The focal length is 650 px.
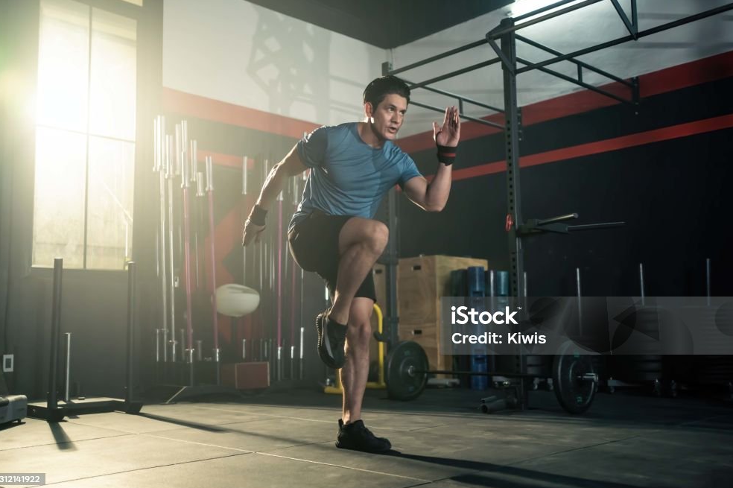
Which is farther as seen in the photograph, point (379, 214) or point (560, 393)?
point (379, 214)

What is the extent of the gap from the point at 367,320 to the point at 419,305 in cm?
374

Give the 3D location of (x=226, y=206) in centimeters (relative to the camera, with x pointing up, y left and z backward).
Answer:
(35, 131, -604)

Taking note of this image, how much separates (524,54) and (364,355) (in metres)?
4.77

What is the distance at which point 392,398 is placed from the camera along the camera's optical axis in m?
4.62

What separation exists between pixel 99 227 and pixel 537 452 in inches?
158

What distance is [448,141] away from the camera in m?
2.47

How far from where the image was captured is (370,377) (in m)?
5.92

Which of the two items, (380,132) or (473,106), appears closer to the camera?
(380,132)

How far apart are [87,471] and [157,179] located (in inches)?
142

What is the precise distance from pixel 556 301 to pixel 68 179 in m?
3.90

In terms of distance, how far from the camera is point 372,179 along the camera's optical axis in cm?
257

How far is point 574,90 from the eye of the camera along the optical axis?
619 centimetres

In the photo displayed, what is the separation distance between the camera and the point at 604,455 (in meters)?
2.39

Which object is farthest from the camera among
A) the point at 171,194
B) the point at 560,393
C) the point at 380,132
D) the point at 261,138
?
the point at 261,138

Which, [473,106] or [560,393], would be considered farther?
[473,106]

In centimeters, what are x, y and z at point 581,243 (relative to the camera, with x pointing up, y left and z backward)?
(1, -199, -601)

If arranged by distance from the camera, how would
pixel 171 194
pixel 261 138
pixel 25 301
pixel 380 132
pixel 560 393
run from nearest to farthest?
pixel 380 132
pixel 560 393
pixel 25 301
pixel 171 194
pixel 261 138

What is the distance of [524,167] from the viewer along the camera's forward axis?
21.4 ft

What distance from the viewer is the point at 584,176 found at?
6.05 meters

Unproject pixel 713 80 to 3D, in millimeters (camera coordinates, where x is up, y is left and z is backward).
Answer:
(1334, -2823, -5281)

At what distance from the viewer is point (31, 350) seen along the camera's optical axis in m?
4.55

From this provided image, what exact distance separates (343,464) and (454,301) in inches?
159
